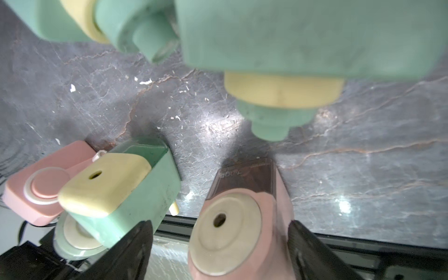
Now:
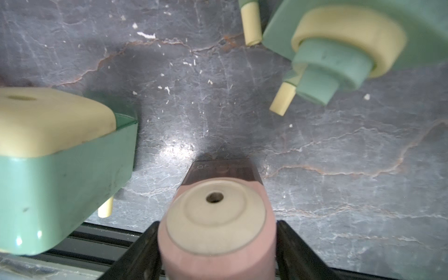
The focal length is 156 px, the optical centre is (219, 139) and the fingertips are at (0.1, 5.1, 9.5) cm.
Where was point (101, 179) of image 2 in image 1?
[156, 201]
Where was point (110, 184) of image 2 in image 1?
[165, 201]
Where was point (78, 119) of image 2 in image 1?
[123, 179]
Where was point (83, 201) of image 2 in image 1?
[150, 220]
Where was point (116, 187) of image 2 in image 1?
[171, 199]
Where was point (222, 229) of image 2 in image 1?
[224, 252]
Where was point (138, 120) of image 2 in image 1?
[168, 147]
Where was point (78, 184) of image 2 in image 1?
[141, 214]
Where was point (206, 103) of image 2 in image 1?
[211, 118]
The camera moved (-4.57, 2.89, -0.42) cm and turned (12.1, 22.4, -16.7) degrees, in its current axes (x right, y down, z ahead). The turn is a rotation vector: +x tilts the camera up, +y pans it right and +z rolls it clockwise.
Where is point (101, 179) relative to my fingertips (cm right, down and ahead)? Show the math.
Match in image 1: (156, 201)
Lens distortion: small
Corrected for the turn = (156, 201) rotated by (-12.1, -22.4, 16.7) degrees = (18, 231)
Disparity in x = 18 − 101 = -83 px
Pixels from centre = 18 − 219 = -201 px
Depth = (focal length × move right − pixels from centre × move ahead) / disparity = (156 × (-4.57) − (-201) × (-0.42)) / (-83) = (-712.92 − 84.42) / (-83) = -797.34 / (-83) = 9.6 cm
Right of the camera ≈ -7.3 cm
Down from the camera ≈ 2.3 cm
From the fingertips = (right, down, depth) − fingertips = (-7.3, 2.3, 9.6) − (0.1, 5.1, 9.5) = (-7.4, -2.8, 0.1) cm
Between the fingers? no
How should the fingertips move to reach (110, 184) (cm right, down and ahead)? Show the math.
Match in image 1: (165, 201)
Lens distortion: small
Corrected for the turn = (165, 201) rotated by (-12.1, -22.4, 16.7) degrees = (35, 232)
Disparity in x = 35 − 110 = -75 px
Pixels from centre = 35 − 219 = -184 px
Depth = (focal length × move right − pixels from centre × move ahead) / disparity = (156 × (-4.57) − (-184) × (-0.42)) / (-75) = (-712.92 − 77.28) / (-75) = -790.2 / (-75) = 10.5 cm
Right of the camera = (x − centre x) × depth / focal length = (110 − 219) × 10.5 / 156 = -7.3 cm
Down from the camera = (y − centre y) × depth / focal length = (184 − 139) × 10.5 / 156 = 3.0 cm
From the fingertips = (right, down, depth) − fingertips = (-7.3, 3.0, 10.5) − (0.1, 5.1, 9.5) = (-7.4, -2.1, 1.0) cm
Between the fingers? no
